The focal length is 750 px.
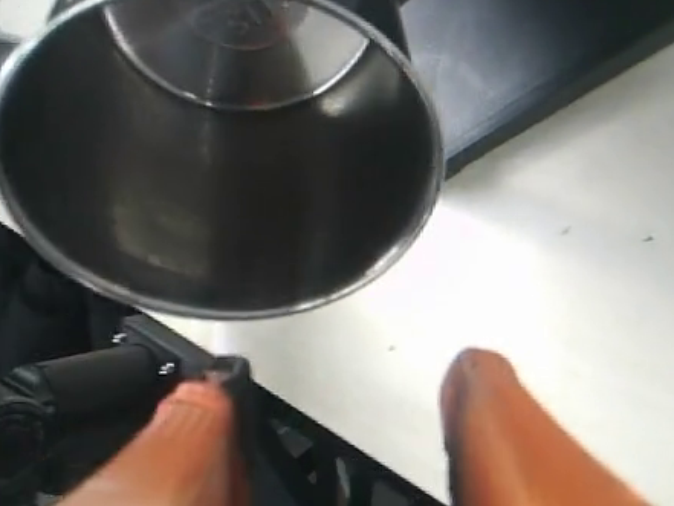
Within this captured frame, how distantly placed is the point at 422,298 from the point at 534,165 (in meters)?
0.11

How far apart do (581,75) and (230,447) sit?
0.958ft

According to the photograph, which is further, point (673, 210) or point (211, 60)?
point (673, 210)

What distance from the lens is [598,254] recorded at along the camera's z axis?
35.2 cm

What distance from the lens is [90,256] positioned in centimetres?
17.7

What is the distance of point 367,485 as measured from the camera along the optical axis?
515mm

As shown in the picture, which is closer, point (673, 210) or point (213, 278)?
point (213, 278)

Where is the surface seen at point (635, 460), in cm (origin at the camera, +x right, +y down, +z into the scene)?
(13.6, 9.5, 34.9)

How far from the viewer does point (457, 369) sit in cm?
11.2

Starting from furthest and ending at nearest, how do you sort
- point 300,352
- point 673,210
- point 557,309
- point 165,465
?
1. point 300,352
2. point 557,309
3. point 673,210
4. point 165,465

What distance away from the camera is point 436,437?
1.435ft

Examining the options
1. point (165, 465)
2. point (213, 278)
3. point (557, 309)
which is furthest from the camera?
point (557, 309)

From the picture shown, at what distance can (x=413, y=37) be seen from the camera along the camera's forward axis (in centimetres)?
41.8

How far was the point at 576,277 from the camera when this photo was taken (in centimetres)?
36.2

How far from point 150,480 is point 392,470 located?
1.320ft

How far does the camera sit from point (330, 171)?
0.20 metres

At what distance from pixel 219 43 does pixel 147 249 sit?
0.06 m

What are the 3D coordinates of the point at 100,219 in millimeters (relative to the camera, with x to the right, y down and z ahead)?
(-57, -8, 185)

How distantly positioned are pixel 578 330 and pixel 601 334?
1.2cm

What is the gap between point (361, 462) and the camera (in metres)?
0.50

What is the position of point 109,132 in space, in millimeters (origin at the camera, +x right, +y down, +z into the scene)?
(-58, -31, 193)

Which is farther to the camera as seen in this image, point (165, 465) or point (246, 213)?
point (246, 213)

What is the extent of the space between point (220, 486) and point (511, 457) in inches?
1.38
